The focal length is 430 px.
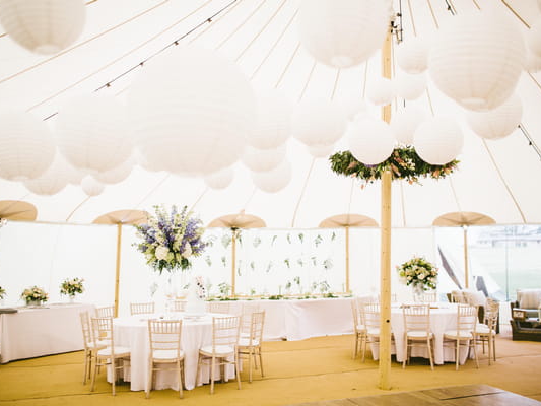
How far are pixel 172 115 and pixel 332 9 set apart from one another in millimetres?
810

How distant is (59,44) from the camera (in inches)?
66.3

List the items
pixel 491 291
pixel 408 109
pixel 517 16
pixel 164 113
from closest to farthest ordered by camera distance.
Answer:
pixel 164 113 → pixel 408 109 → pixel 517 16 → pixel 491 291

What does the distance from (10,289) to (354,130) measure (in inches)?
315

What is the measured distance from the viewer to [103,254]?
31.3 ft

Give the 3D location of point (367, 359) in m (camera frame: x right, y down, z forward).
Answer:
(1.57, 2.53, 6.85)

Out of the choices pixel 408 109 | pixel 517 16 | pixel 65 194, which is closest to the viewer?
pixel 408 109

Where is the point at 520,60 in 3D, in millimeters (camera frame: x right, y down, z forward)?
(1053, -601, 1790)

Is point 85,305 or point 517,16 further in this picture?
point 85,305

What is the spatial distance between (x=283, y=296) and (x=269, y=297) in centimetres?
33

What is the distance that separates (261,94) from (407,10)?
11.8ft

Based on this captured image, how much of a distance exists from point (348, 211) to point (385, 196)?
16.2 ft

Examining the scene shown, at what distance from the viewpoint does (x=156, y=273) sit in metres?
9.93

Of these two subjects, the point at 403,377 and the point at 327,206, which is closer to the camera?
the point at 403,377

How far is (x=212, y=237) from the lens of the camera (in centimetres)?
1047

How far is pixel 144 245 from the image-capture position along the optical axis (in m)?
5.98

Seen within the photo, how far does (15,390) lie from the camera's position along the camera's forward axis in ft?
17.0

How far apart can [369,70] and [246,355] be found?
5046mm

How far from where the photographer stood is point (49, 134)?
2379 mm

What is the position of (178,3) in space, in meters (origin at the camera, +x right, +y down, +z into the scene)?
(-0.96, -2.07, 4.42)

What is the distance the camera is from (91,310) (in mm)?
8013

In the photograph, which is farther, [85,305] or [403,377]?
[85,305]

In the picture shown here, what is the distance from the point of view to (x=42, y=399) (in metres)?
4.84
